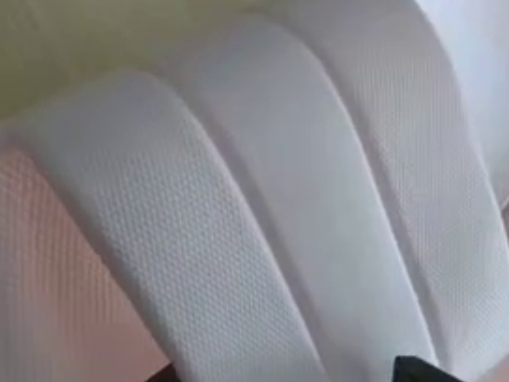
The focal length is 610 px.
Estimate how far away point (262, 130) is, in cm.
10.5
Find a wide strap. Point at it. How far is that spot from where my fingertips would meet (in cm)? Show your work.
Where the fingertips would meet: at (307, 381), depth ≈ 10.9 cm
Wide strap: at (130, 161), depth ≈ 9.6 cm
Forward = object depth - fingertip depth = 9.6 - 10.9 = -1.3 cm
Right of the fingertips ≈ -2.9 cm
Down from the fingertips ≈ -3.7 cm
Straight-line distance = sqrt(forward^2 + right^2 + down^2) = sqrt((-1.3)^2 + (-2.9)^2 + (-3.7)^2) = 4.9 cm
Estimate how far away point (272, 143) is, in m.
0.105
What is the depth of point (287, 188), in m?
0.106
